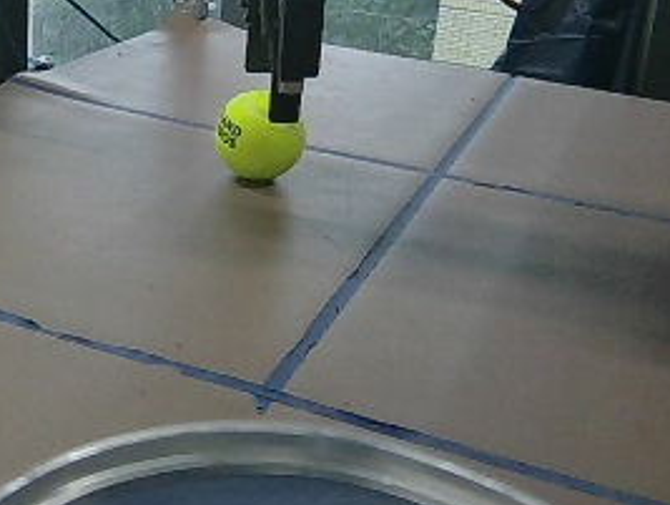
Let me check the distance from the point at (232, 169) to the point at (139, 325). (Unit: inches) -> Around 10 in
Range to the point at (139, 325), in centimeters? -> Around 63 cm
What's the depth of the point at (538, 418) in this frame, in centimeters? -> Around 60 cm
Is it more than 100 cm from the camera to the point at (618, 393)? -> No
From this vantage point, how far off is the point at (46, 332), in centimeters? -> Around 61 cm
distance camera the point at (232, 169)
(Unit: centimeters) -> Around 87 cm
